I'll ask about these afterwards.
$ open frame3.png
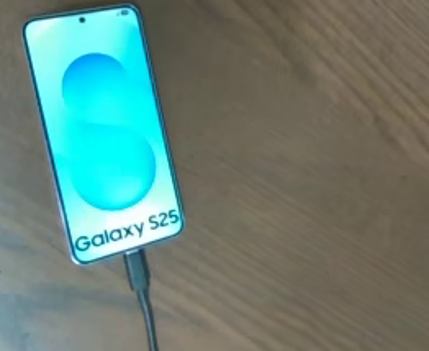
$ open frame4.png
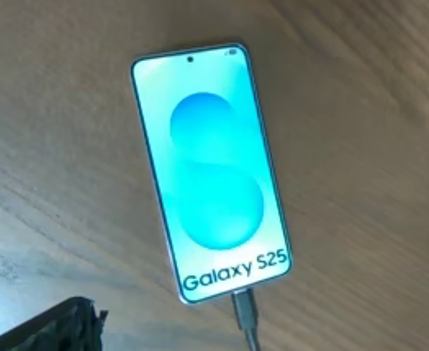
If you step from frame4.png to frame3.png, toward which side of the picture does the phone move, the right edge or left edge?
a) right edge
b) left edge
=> b
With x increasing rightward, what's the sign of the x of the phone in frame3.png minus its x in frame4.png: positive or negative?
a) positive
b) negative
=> b
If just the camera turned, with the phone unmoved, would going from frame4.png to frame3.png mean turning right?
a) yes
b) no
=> a
